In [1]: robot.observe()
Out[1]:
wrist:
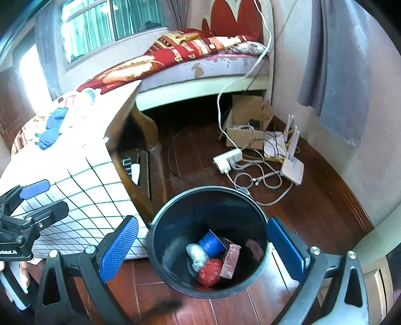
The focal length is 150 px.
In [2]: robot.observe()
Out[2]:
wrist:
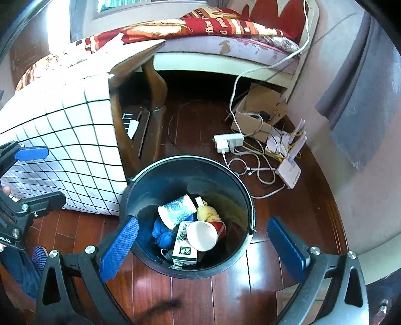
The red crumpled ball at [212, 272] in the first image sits 14.1 inches from the camera.
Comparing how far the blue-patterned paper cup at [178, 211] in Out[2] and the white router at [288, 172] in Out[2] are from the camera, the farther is the white router.
